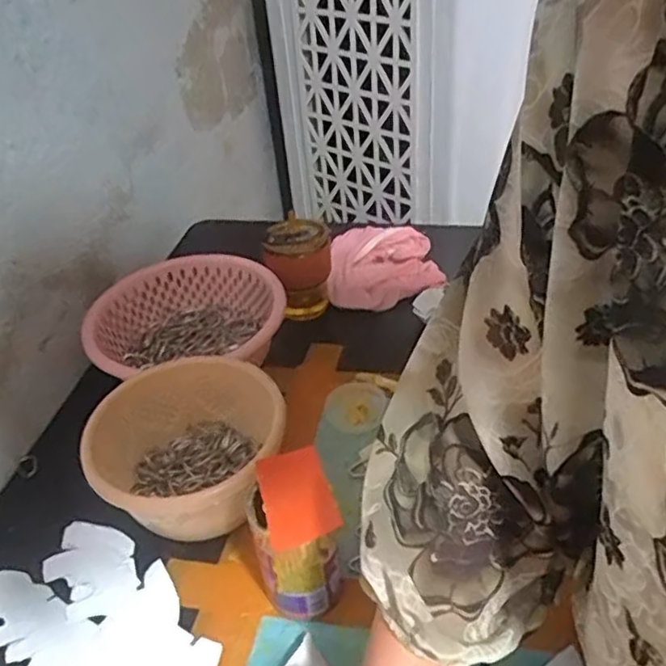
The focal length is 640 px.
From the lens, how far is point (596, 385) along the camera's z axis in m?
0.317

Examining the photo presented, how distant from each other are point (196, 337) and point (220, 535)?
0.281 m

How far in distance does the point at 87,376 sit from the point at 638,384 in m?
0.661

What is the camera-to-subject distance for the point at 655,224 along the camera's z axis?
8.92 inches

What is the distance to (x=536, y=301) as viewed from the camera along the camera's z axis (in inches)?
11.83

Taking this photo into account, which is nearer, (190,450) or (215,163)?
(190,450)

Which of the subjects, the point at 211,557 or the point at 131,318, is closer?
the point at 211,557

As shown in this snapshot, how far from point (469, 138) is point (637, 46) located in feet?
2.658

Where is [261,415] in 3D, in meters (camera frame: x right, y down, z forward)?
(-0.073, 0.084, 0.657)

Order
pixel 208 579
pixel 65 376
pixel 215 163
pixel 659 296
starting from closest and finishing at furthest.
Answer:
1. pixel 659 296
2. pixel 208 579
3. pixel 65 376
4. pixel 215 163

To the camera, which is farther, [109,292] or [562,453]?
[109,292]

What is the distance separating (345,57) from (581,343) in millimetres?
909

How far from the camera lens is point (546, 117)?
26.0 centimetres

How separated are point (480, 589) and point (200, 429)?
0.380 metres

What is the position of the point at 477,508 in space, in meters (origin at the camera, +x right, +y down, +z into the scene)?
(0.080, 0.098, 0.357)

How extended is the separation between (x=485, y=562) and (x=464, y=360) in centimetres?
11.2

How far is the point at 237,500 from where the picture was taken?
0.533 m

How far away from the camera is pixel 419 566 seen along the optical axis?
35.4 centimetres

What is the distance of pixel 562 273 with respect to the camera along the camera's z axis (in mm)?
272

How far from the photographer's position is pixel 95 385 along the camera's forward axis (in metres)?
0.771

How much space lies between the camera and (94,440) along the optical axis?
0.577 meters

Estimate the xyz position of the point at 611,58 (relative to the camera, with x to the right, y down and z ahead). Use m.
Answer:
(0.101, -0.099, 0.232)

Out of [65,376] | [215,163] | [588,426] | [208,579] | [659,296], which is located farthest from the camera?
[215,163]
